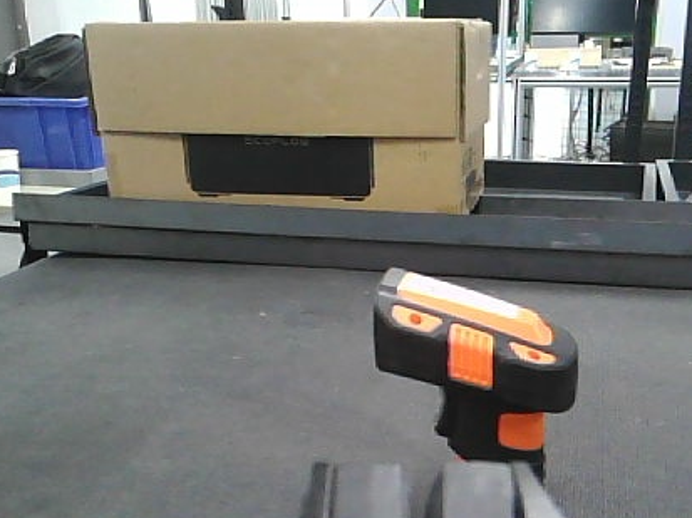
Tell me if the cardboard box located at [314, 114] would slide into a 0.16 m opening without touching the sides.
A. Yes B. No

B

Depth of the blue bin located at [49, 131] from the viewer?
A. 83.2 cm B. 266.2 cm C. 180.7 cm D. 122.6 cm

C

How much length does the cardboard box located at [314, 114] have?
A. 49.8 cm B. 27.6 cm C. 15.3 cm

A

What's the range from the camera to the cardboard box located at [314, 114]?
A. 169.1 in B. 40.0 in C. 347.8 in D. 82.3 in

B

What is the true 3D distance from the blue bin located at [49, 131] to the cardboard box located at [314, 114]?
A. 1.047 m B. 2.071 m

A

